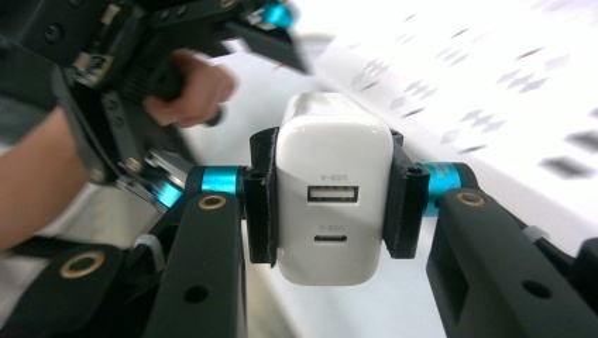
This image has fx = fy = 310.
Query: How far away does pixel (271,209) sit from the point where this was shot?
Result: Pixel (271,209) has a depth from the camera of 3.4 in.
Query: How far does the camera sit from pixel (464,230)?
Result: From the viewpoint of this photo, pixel (464,230) is 2.5 in away.
Query: Kindly provide the distance between pixel (378,30) and pixel (271,209).
Result: Pixel (378,30) and pixel (271,209) are 7.5 in apart.
Query: How far does pixel (102,149) lie from the point of view of this shot?
Result: Seen from the camera, pixel (102,149) lies at a depth of 6.2 in.
Query: Pixel (378,30) — depth?
Result: The camera depth at pixel (378,30) is 8.8 in.
